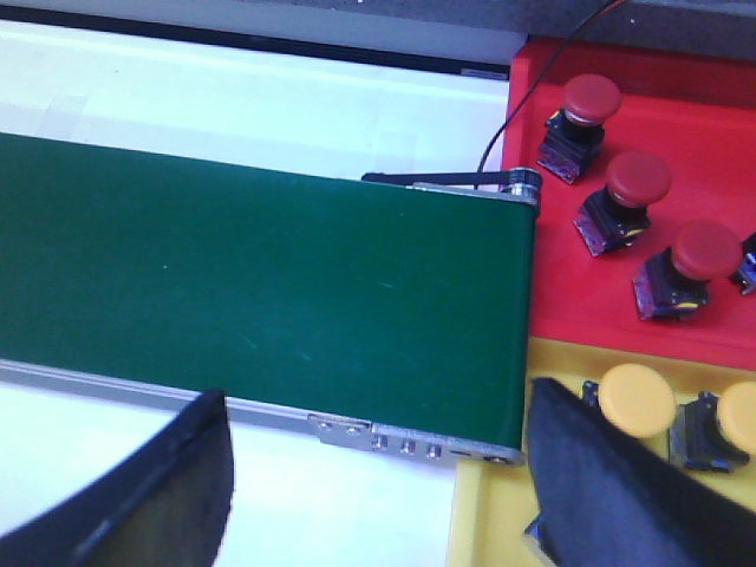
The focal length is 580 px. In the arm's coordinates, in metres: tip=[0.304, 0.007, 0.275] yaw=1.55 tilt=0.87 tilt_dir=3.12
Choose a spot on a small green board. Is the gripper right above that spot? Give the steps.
Small green board: pixel (360, 300)
Going straight down, the gripper lands at: (394, 542)
Offset right in the picture ≈ -0.014 m
Offset up in the picture ≈ 0.119 m
Picture right, in the arm's axes = (cos(yaw), sin(yaw)) = (cos(1.55), sin(1.55)) = (0.021, 1.000)
Picture up, in the arm's axes = (-sin(yaw), cos(yaw)) = (-1.000, 0.021)
Move = offset right × picture right + offset up × picture up = -0.014 × (0.021, 1.000) + 0.119 × (-1.000, 0.021) = (-0.119, -0.012) m
Goal = tip + move = (0.304, 0.007) + (-0.119, -0.012) = (0.185, -0.005) m
Distance to move = √((-0.119)² + (-0.012)²) = 0.120 m
Lined up (within 0.02 m)? 0.120 ≥ 0.02, so no
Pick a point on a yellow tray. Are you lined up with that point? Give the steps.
Yellow tray: pixel (494, 507)
Going straight down, the gripper lands at: (394, 542)
Offset right in the picture ≈ 0.060 m
Offset up in the picture ≈ 0.018 m
Picture right, in the arm's axes = (cos(yaw), sin(yaw)) = (cos(1.55), sin(1.55)) = (0.021, 1.000)
Picture up, in the arm's axes = (-sin(yaw), cos(yaw)) = (-1.000, 0.021)
Move = offset right × picture right + offset up × picture up = 0.060 × (0.021, 1.000) + 0.018 × (-1.000, 0.021) = (-0.017, 0.060) m
Goal = tip + move = (0.304, 0.007) + (-0.017, 0.060) = (0.287, 0.067) m
Distance to move = √((-0.017)² + 0.060²) = 0.062 m
Lined up (within 0.02 m)? 0.062 ≥ 0.02, so no
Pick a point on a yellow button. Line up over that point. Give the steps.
Yellow button: pixel (636, 398)
Going straight down, the gripper lands at: (394, 542)
Offset right in the picture ≈ 0.125 m
Offset up in the picture ≈ 0.058 m
Picture right, in the arm's axes = (cos(yaw), sin(yaw)) = (cos(1.55), sin(1.55)) = (0.021, 1.000)
Picture up, in the arm's axes = (-sin(yaw), cos(yaw)) = (-1.000, 0.021)
Move = offset right × picture right + offset up × picture up = 0.125 × (0.021, 1.000) + 0.058 × (-1.000, 0.021) = (-0.055, 0.126) m
Goal = tip + move = (0.304, 0.007) + (-0.055, 0.126) = (0.249, 0.133) m
Distance to move = √((-0.055)² + 0.126²) = 0.137 m
Lined up to begin with (within 0.02 m)? 0.137 ≥ 0.02, so no
